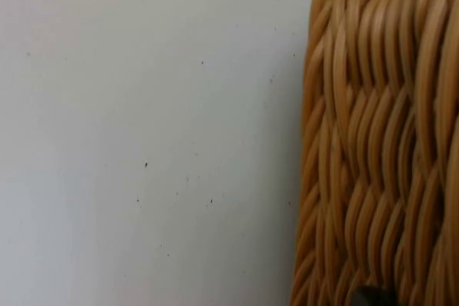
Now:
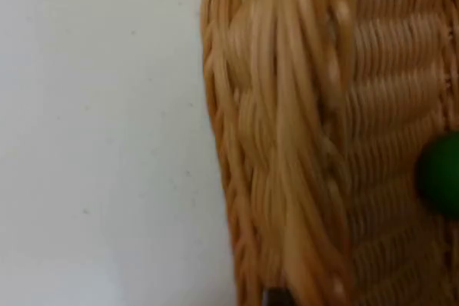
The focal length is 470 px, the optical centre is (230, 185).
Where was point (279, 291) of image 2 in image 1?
on the gripper
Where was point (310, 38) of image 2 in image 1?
out of view
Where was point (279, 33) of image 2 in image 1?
out of view
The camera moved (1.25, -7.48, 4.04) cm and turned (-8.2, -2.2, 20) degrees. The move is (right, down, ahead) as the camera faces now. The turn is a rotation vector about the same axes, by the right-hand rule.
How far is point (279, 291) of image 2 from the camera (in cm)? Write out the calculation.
In image 1: it moves with the camera, so can't triangulate
Depth ≈ 11.2 cm
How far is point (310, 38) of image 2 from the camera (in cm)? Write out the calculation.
In image 1: out of view, so can't triangulate
Depth ≈ 11.5 cm
